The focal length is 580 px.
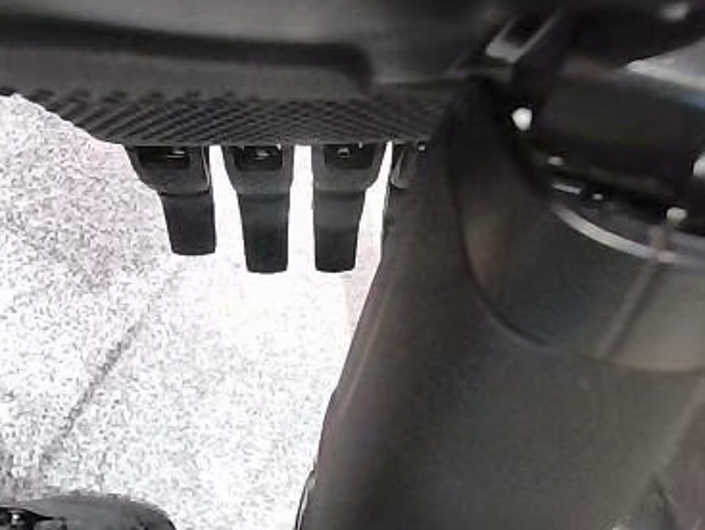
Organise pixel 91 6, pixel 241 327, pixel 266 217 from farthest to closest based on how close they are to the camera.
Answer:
pixel 241 327 → pixel 266 217 → pixel 91 6

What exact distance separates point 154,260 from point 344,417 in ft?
1.529

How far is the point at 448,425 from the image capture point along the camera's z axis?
0.196 ft

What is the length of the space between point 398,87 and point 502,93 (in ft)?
0.035

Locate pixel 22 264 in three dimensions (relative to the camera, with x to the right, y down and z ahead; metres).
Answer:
(-0.268, -0.001, 0.449)

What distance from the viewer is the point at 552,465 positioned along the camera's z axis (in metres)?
0.061

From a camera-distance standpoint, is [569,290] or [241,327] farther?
[241,327]

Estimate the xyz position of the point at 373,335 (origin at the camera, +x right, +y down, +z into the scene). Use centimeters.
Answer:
(0.2, 0.8, 6.5)

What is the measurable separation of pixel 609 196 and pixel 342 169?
8.0cm

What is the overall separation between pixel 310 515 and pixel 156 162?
0.261 feet

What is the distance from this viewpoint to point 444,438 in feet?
0.198

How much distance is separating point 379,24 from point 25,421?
45.5cm

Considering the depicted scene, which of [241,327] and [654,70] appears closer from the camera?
[654,70]

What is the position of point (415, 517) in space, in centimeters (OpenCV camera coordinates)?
(0.7, 3.0, 6.7)

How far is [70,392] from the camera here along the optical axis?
43.1 centimetres

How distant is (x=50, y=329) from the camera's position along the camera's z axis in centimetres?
44.1

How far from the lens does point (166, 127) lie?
0.090m

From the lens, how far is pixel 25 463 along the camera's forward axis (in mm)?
400

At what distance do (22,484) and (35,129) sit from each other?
0.979 ft

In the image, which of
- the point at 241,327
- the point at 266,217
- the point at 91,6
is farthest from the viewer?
the point at 241,327

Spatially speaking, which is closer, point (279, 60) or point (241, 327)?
point (279, 60)

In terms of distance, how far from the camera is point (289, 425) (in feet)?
1.631

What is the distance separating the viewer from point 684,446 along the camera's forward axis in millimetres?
208
